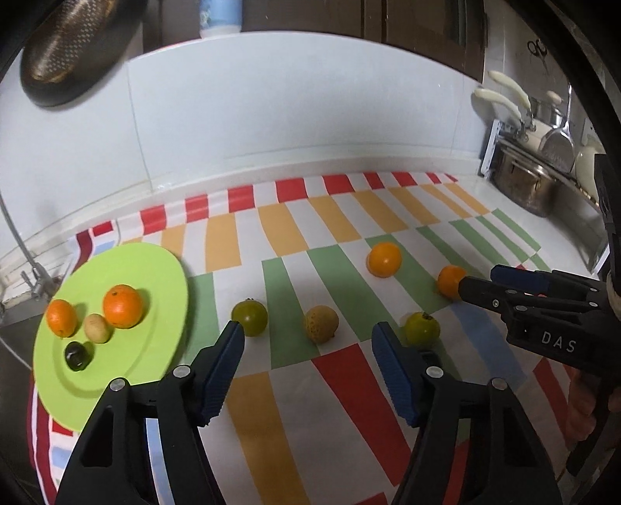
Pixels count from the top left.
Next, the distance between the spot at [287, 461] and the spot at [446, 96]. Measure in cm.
Around 57.9 centimetres
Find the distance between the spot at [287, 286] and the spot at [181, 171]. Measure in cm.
Around 23.5 centimetres
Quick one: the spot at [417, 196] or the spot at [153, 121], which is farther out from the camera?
The spot at [417, 196]
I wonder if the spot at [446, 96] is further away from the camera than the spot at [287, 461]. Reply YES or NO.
YES
